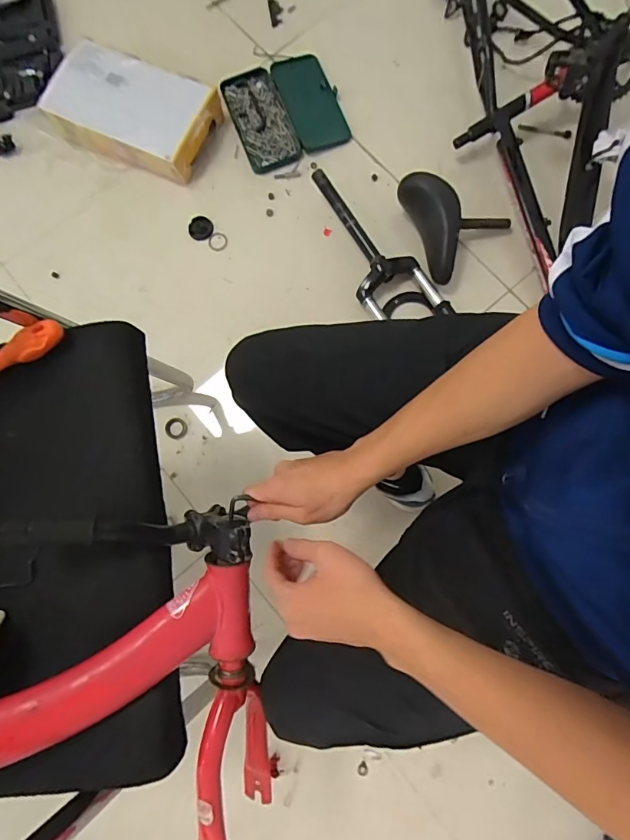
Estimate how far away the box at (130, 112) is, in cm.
103.0
